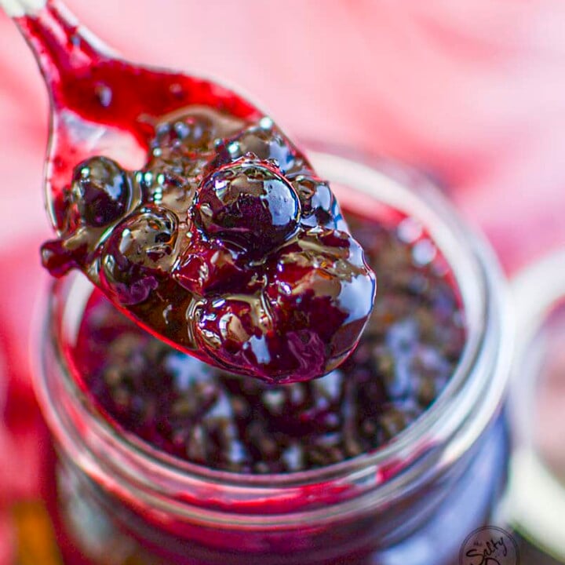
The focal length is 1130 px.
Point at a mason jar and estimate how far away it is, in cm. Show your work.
Position in the image: (311, 503)
Edges: (56, 519), (507, 373)
Size in the image = √((507 - 56)² + (519 - 373)²) = 474 px
Actual size ≈ 7.3 cm
Depth = focal length × actual size / size in the image = 1130 × 7.3 / 474 = 17.4 cm
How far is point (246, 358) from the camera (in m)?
0.143
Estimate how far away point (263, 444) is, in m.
0.170
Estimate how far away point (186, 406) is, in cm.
17.3
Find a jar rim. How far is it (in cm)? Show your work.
Position in the image: (420, 434)
Edges: (90, 469), (502, 293)
Size in the image = √((502 - 90)² + (469 - 293)²) = 448 px
Actual size ≈ 6.8 cm
Depth = focal length × actual size / size in the image = 1130 × 6.8 / 448 = 17.2 cm
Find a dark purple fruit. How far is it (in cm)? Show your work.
Position in the image: (248, 206)
Edges: (198, 193), (299, 220)
Size in the image = √((299 - 198)² + (220 - 193)²) = 105 px
Actual size ≈ 1.3 cm
Depth = focal length × actual size / size in the image = 1130 × 1.3 / 105 = 14.0 cm
